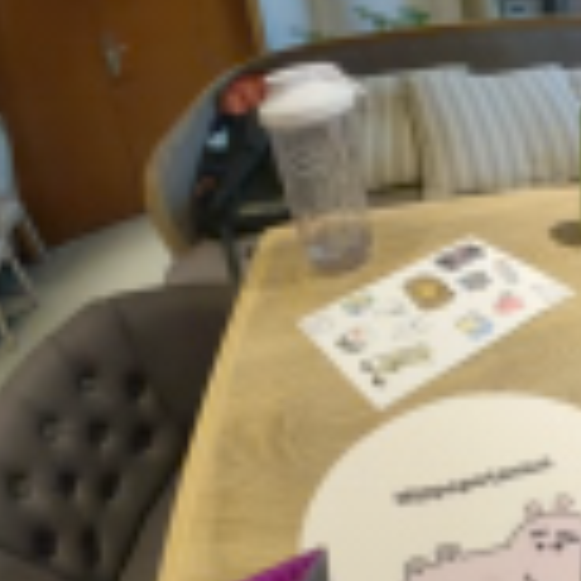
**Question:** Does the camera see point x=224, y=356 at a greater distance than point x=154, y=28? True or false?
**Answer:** False

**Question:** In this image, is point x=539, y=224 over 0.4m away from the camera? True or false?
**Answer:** True

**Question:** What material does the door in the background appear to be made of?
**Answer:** Brown wood.

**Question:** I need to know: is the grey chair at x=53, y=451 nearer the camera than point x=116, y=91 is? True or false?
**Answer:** True

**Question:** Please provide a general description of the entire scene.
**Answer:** The photograph shows a light wooden table holding a clear tumbler with a white lid, a sheet covered in small colourful pictures, and a pale rounded item bearing a pink cartoon drawing. A dark tufted chair stands beside the table, and a curved seat with striped cushions lies behind it. A brown door is visible in the background at the upper left.

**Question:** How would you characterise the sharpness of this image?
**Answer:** Blurry and low in resolution.

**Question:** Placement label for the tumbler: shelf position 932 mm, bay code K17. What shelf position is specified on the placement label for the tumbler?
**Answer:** The specified shelf position is 932 mm.

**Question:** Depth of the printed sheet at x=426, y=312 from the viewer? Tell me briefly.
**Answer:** 0.493m or so.

